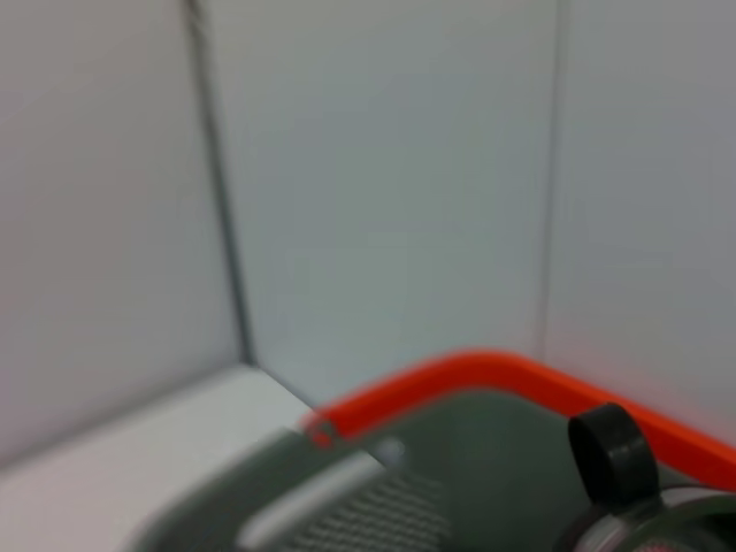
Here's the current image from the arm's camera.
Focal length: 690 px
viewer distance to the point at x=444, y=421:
444 mm.
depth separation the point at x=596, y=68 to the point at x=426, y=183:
132 mm.
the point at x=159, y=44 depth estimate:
637 mm.
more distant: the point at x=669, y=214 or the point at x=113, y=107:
The point at x=113, y=107.
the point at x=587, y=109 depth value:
378 mm.
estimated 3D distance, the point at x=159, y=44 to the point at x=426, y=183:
306 mm.
